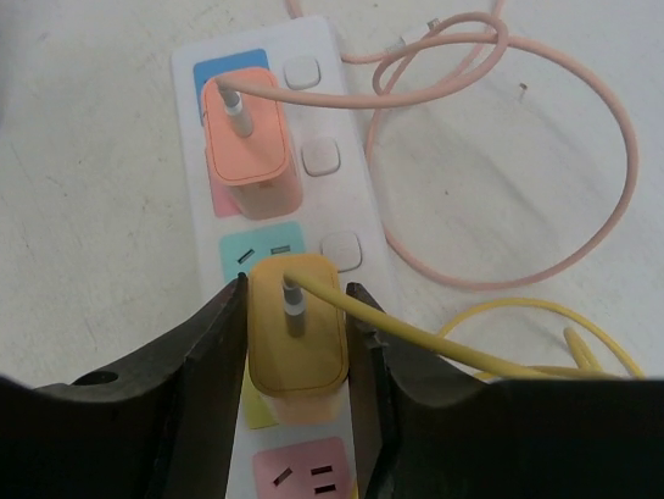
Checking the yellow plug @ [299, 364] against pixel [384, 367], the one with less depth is pixel [384, 367].
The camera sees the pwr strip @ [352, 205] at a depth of 20.2 centimeters.
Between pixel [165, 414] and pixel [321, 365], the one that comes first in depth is pixel [165, 414].
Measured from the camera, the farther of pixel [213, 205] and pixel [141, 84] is pixel [141, 84].
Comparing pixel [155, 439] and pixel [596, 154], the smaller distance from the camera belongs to pixel [155, 439].
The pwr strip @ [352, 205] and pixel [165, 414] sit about 14.4 centimeters from each other.
